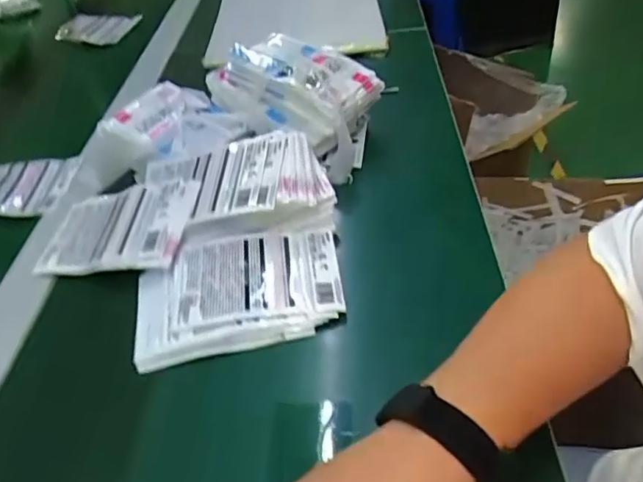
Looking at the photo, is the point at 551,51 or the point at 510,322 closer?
the point at 510,322

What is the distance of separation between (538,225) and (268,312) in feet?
2.71

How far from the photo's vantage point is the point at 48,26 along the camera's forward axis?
1291 millimetres

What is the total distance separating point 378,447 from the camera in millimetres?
286

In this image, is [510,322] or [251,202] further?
[251,202]

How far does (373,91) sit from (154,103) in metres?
0.25

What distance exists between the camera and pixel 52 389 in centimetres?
60.5

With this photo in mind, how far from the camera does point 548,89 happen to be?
143.3 cm

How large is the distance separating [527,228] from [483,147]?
0.32m

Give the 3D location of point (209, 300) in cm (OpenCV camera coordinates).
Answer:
(-9.3, 4.9, 46.8)

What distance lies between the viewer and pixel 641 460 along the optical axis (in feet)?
1.58

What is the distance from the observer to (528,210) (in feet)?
3.63

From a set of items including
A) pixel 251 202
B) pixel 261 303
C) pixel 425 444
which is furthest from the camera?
pixel 251 202

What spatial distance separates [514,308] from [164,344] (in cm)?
26.0

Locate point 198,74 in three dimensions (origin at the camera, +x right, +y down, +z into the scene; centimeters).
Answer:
(-21.3, -28.9, 97.7)

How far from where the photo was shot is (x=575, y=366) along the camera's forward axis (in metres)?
0.35

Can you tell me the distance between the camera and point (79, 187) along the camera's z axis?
0.65m

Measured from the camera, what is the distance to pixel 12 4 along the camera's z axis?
1.15m

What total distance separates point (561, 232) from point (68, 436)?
36.61 inches

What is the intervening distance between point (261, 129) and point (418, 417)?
0.40 meters

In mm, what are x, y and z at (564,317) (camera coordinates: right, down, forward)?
(155, 48, 366)

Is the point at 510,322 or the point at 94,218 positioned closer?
the point at 510,322

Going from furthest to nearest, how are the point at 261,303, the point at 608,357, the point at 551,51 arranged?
the point at 551,51 → the point at 261,303 → the point at 608,357
